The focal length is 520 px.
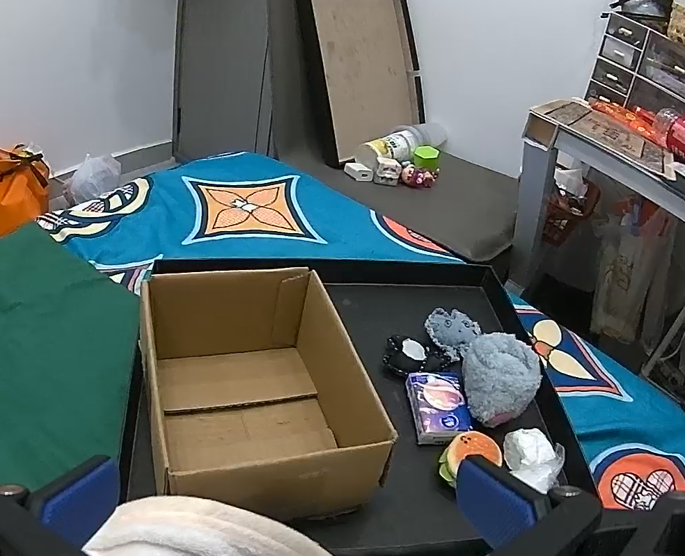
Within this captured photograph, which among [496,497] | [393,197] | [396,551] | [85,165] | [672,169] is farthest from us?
[85,165]

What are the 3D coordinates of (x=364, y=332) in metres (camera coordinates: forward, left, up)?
(0.552, -0.024, -0.058)

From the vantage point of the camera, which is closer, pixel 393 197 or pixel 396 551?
pixel 396 551

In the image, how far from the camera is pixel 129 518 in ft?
0.834

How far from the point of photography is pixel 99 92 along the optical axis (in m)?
1.500

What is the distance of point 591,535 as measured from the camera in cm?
7.8

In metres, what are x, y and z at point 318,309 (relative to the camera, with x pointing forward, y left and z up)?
(0.443, 0.020, -0.027)

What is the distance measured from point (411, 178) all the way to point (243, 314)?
58.9cm

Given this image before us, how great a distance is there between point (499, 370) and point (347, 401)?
0.152 metres

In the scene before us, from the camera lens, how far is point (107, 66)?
4.844ft

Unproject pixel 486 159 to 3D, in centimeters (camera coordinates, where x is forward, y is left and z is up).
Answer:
(113.9, -33.2, 27.4)

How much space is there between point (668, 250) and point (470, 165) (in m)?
0.480

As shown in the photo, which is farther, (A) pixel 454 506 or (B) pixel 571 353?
(B) pixel 571 353

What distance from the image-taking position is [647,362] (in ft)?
2.828

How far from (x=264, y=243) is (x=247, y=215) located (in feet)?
0.236

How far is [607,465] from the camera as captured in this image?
463mm

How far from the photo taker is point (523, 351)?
1.579 feet

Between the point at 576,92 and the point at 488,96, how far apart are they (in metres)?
0.206

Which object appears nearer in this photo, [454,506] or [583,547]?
[583,547]

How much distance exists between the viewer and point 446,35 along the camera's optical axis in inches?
42.50

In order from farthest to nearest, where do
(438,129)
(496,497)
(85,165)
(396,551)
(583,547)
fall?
(85,165), (438,129), (396,551), (496,497), (583,547)

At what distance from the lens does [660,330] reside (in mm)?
841

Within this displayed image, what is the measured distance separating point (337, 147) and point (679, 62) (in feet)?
2.138
